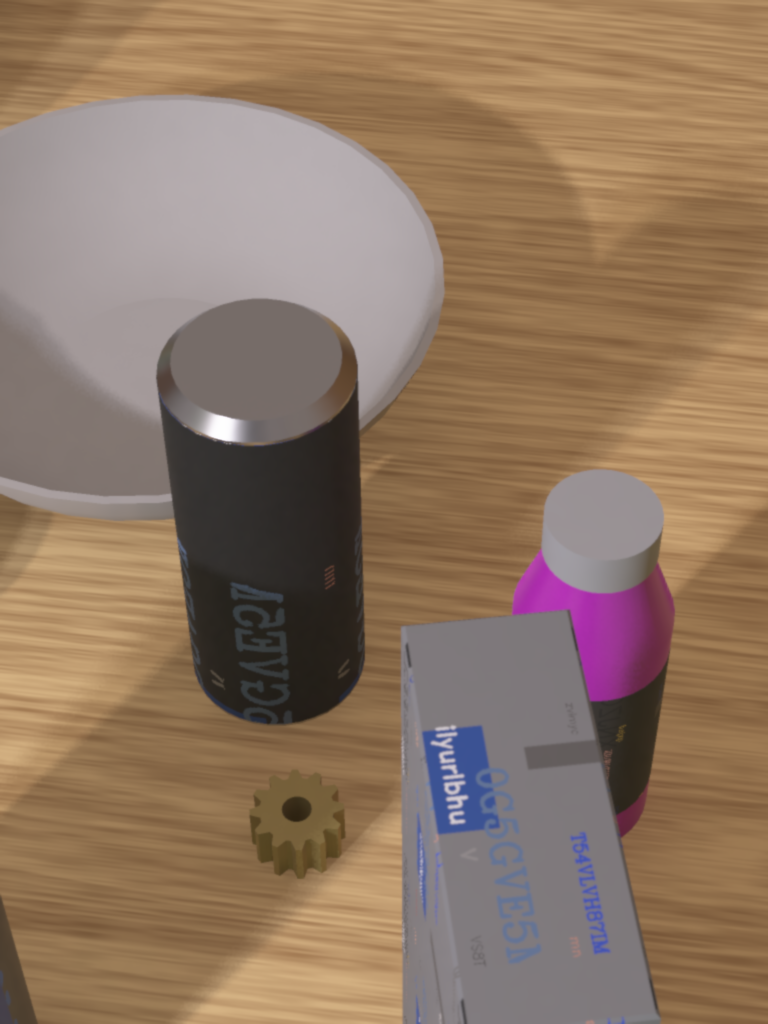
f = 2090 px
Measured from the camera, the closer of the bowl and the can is the can.
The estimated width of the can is 52 millimetres.
